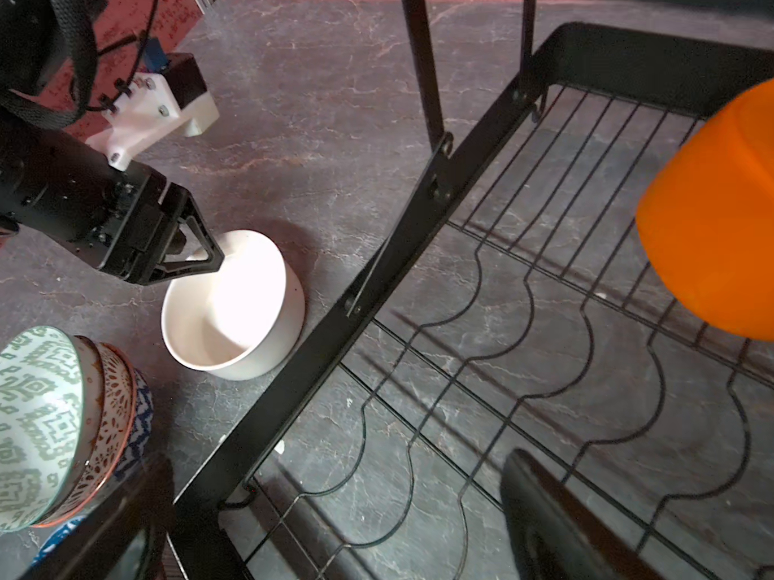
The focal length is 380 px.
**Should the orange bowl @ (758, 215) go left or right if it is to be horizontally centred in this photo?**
left

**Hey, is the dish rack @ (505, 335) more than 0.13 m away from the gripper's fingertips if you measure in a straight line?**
yep

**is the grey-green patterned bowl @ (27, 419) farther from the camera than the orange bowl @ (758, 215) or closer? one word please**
farther

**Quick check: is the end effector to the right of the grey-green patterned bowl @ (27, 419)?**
yep

